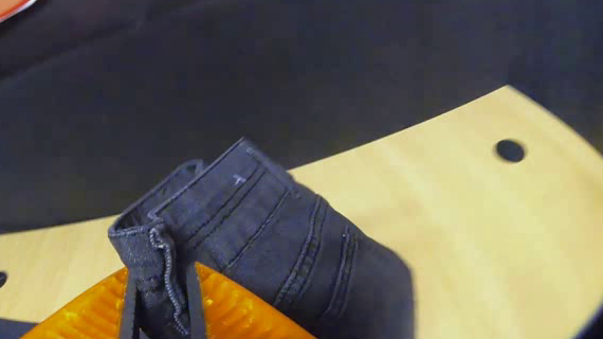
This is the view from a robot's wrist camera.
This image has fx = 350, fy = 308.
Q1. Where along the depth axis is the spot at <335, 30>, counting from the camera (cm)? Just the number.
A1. 36.6

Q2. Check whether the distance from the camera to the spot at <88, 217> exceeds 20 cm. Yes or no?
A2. Yes.

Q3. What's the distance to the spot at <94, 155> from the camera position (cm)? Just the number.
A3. 37.9

